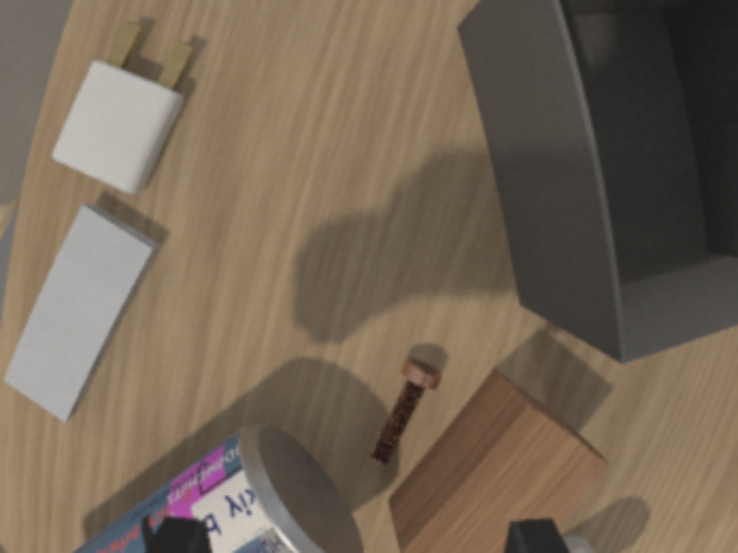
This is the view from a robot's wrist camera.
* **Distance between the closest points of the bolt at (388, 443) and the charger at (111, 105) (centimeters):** 11.5cm
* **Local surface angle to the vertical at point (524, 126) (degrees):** 0°
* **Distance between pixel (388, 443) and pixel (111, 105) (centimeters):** 15.9cm
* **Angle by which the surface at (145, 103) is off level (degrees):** 0°
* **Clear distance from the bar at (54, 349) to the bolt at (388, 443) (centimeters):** 10.0cm
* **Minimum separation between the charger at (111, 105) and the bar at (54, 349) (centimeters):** 1.1cm
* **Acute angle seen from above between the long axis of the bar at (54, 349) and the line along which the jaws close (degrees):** 57°
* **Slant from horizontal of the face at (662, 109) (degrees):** 0°
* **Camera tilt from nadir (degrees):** 10°
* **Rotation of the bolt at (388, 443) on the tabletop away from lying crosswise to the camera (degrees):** 66°
